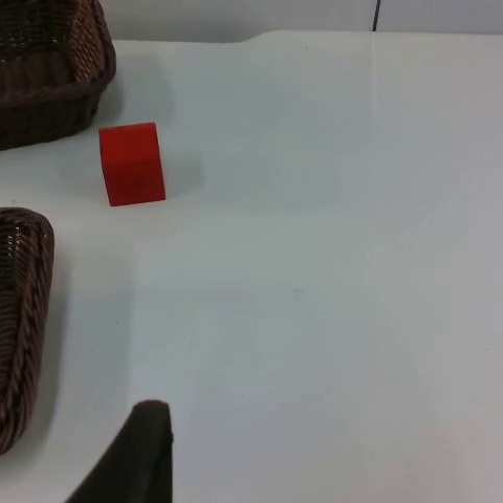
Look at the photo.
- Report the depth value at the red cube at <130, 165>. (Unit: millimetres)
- 524 millimetres
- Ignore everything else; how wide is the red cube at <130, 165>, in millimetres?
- 49 millimetres
